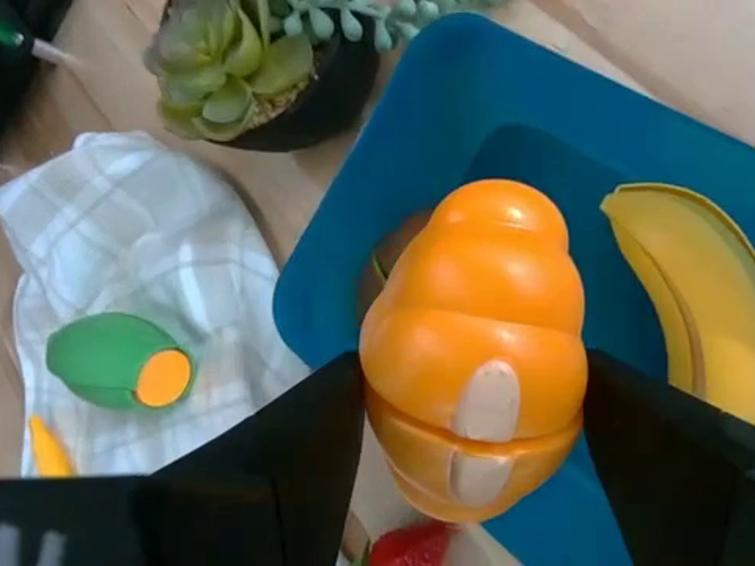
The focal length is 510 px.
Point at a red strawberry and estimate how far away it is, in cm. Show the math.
Pixel: (414, 544)
Edge pixels: (375, 543), (447, 543)
Size in the image = 447 − 375 = 72 px
Actual size ≈ 3.0 cm
Depth = focal length × actual size ÷ size in the image = 510 × 3.0 ÷ 72 = 21.2 cm
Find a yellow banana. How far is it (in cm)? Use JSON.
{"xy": [688, 250], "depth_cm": 16.2}
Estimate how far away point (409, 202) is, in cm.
21.1
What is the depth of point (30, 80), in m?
0.38
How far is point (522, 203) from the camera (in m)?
0.09
